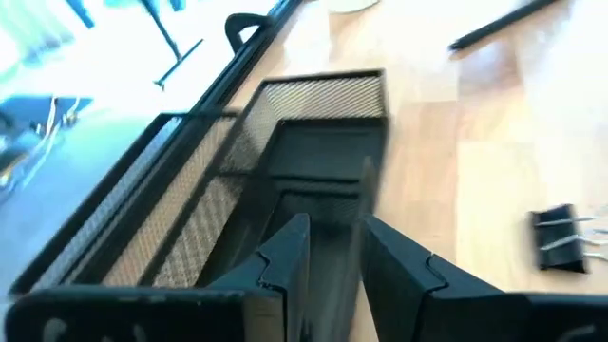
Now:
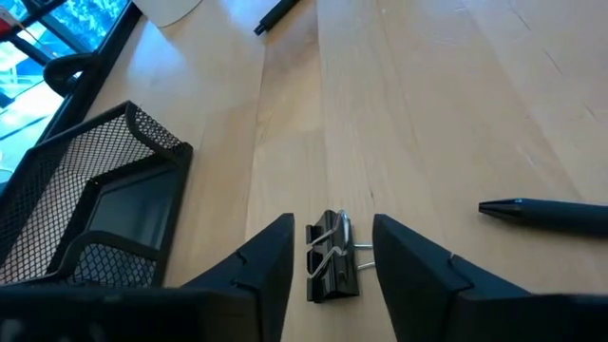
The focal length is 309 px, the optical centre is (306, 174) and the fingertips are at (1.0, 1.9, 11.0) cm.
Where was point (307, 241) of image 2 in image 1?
[532, 222]
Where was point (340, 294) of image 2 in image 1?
[572, 267]
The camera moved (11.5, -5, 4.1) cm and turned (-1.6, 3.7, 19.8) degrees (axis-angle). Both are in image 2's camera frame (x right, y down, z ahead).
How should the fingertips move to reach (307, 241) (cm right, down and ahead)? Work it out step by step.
Same point in image 1: (532, 222)
Lens distortion: small
Corrected for the turn = (532, 222) rotated by (1.6, -3.7, -19.8) degrees = (504, 139)
Parallax in x = 504 - 307 = 197 px
Pixels from centre = 504 - 306 = 198 px
Depth = (focal length × move right - pixels from centre × move ahead) / parallax = (309 × 11.5 - 198 × 4.1) / 197 = (3553.5 - 811.8) / 197 = 2741.7 / 197 = 13.9 cm
Right of the camera = (x - centre x) × depth / focal length = (307 - 306) × 13.9 / 309 = 0.0 cm
Down from the camera = (y - centre y) × depth / focal length = (241 - 174) × 13.9 / 309 = 3.0 cm
From the fingertips = (right, down, depth) - fingertips = (0.0, 3.0, 13.9) - (1.0, 1.9, 11.0) = (-1.0, 1.1, 2.9) cm
Between the fingers? no
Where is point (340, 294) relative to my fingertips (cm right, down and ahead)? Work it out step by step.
Same point in image 1: (572, 267)
Lens distortion: small
Corrected for the turn = (572, 267) rotated by (1.6, -3.7, -19.8) degrees = (552, 167)
Parallax in x = 552 - 340 = 212 px
Pixels from centre = 552 - 306 = 246 px
Depth = (focal length × move right - pixels from centre × move ahead) / parallax = (309 × 11.5 - 246 × 4.1) / 212 = (3553.5 - 1008.6) / 212 = 2544.9 / 212 = 12.0 cm
Right of the camera = (x - centre x) × depth / focal length = (340 - 306) × 12.0 / 309 = 1.3 cm
Down from the camera = (y - centre y) × depth / focal length = (294 - 174) × 12.0 / 309 = 4.7 cm
From the fingertips = (right, down, depth) - fingertips = (1.3, 4.7, 12.0) - (1.0, 1.9, 11.0) = (0.3, 2.8, 1.0) cm
Between the fingers? no
